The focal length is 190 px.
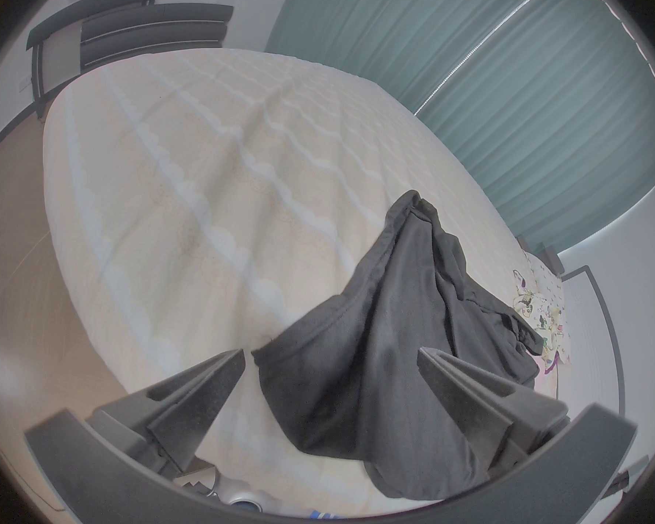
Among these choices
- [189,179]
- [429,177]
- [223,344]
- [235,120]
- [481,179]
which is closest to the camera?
[223,344]

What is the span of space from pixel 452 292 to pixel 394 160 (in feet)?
0.882

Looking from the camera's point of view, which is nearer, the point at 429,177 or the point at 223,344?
the point at 223,344

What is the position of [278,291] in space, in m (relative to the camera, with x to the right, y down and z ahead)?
(-0.034, 0.020, 0.129)

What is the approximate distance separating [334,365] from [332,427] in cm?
4.3

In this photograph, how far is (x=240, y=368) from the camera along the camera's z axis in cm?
9.0

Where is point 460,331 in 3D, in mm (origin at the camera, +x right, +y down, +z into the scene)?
(164, 85, 196)

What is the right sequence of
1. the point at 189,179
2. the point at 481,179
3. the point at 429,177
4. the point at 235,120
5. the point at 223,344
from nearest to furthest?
the point at 223,344 < the point at 189,179 < the point at 235,120 < the point at 429,177 < the point at 481,179

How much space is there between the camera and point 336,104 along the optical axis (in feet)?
1.112

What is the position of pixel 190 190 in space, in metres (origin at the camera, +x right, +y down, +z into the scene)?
(-0.109, -0.057, 0.126)

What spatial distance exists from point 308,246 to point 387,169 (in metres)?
0.232

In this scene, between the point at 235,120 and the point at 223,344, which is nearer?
the point at 223,344

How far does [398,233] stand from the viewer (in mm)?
209

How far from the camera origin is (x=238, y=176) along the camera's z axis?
0.152 m

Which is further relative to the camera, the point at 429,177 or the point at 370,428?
the point at 429,177

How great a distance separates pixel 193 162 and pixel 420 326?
0.263 meters

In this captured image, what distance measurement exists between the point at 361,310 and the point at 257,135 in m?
0.216

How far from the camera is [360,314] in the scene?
5.70 inches

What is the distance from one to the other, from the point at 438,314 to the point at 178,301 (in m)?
0.240

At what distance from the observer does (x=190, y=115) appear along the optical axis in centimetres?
15.2

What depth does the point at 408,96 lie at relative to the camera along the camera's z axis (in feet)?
3.453

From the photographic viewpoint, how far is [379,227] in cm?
21.0

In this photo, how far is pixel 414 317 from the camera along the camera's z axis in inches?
6.72
